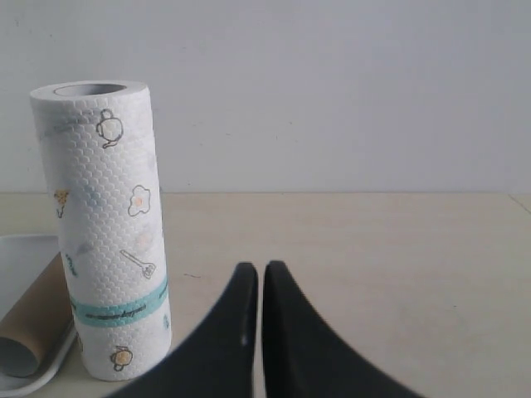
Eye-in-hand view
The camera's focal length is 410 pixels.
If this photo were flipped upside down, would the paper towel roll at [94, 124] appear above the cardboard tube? no
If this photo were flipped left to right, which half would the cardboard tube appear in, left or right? right
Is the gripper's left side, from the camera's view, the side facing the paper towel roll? yes
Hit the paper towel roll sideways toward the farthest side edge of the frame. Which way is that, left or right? right
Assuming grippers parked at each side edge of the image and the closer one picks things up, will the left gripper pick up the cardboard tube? yes
